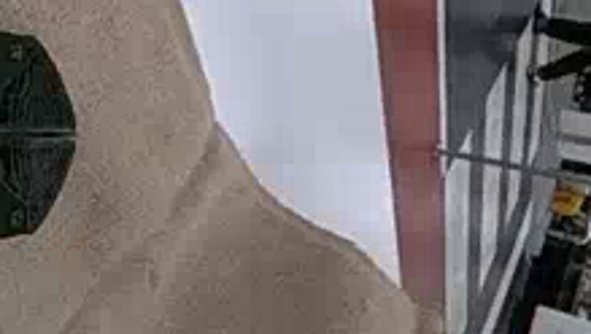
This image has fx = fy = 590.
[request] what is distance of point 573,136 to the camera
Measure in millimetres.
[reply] 7121 mm
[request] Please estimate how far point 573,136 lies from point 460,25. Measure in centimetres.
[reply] 429.5 cm
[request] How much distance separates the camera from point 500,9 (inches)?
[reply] 172.4 in
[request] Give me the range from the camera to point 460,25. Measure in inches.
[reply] 139.6 in
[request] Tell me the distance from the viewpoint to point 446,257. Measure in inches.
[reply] 173.2 in
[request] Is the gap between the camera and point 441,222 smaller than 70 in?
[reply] No
